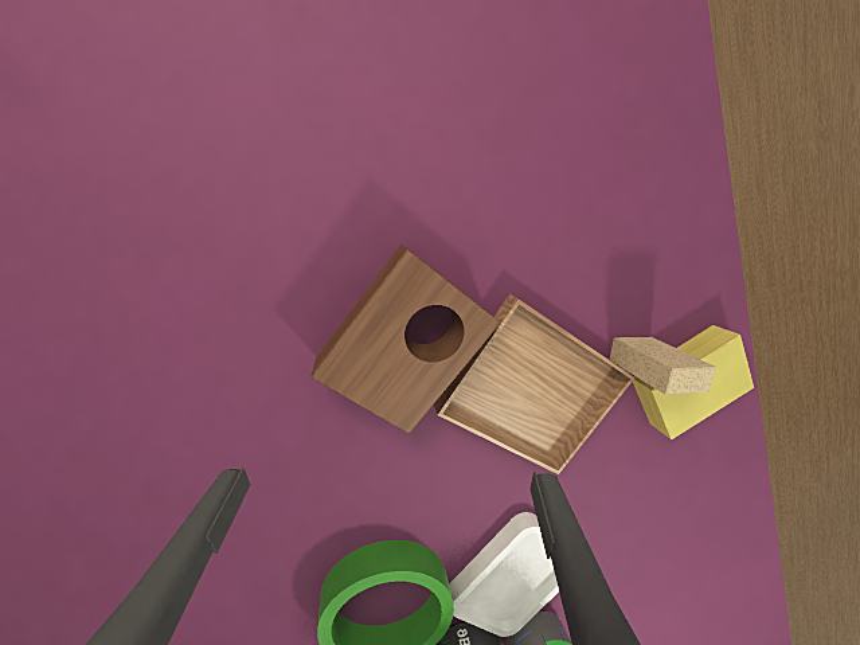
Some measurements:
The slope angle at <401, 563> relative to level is 89°.
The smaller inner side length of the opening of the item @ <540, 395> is 0.080 m.
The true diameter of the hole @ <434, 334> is 0.032 m.
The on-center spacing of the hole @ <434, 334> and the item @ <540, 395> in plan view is 0.088 m.
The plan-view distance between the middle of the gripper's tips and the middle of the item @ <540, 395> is 0.107 m.
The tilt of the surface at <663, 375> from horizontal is 89°.
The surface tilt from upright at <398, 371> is 90°.
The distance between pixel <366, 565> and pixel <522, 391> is 0.156 m.
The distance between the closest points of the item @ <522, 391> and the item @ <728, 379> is 0.010 m.
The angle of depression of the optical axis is 69°.
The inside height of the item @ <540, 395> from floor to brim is 0.011 m.
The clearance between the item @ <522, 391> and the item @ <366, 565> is 0.101 m.
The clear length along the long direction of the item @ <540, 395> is 0.100 m.
